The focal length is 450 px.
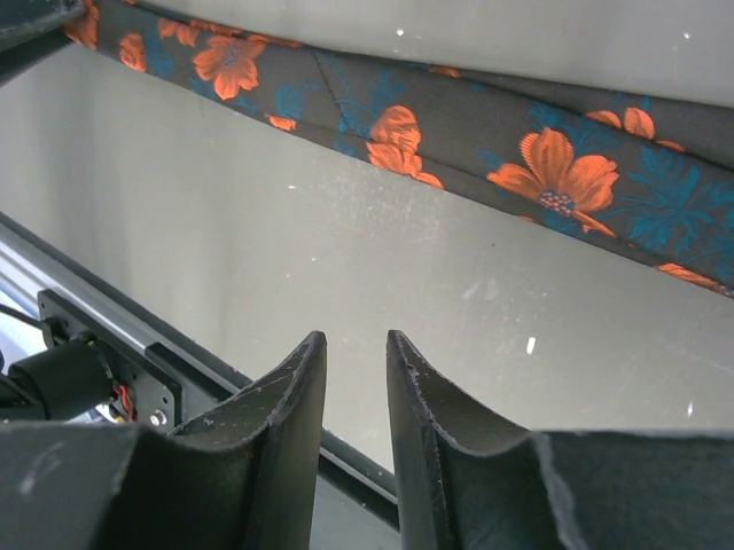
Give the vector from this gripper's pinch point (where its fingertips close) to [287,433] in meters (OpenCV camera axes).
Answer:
(-0.009, 0.005, -0.077)

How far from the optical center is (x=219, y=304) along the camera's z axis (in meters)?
0.303

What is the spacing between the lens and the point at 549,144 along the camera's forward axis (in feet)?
0.508

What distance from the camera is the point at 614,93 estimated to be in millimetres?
151

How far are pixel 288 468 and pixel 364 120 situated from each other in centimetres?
15.9

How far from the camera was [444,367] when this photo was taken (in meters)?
0.224

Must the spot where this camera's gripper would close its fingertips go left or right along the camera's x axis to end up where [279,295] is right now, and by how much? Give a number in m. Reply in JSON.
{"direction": "left", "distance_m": 0.049}

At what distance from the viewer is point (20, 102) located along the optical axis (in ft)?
1.176

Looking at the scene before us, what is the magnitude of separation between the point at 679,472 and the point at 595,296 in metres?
0.160

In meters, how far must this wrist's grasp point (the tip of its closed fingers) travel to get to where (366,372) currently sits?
0.109

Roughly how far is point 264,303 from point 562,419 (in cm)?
17.7

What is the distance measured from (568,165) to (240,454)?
147mm

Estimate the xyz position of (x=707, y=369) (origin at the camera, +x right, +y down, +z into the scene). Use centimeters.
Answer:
(12.6, 3.4, 16.4)

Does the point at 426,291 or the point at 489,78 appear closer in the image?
the point at 489,78

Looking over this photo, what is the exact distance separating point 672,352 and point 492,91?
0.392 feet

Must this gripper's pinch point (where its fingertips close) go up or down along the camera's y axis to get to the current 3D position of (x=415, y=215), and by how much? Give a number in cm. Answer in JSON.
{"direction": "up", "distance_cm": 4.9}

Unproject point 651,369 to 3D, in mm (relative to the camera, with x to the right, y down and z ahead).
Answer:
(112, 36, 174)

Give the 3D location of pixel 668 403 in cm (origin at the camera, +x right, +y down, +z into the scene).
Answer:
(11.9, 4.9, 17.5)

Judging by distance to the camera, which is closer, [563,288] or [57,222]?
[563,288]

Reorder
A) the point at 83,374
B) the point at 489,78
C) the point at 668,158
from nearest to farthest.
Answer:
the point at 668,158 → the point at 489,78 → the point at 83,374

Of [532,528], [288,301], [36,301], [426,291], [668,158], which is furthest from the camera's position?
[36,301]

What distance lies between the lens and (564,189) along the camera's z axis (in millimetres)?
157

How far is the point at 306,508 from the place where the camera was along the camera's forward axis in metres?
0.098

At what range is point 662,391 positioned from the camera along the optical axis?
0.174m

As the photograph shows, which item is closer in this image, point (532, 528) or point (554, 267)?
point (532, 528)

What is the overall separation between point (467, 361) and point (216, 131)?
187mm

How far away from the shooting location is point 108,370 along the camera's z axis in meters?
0.385
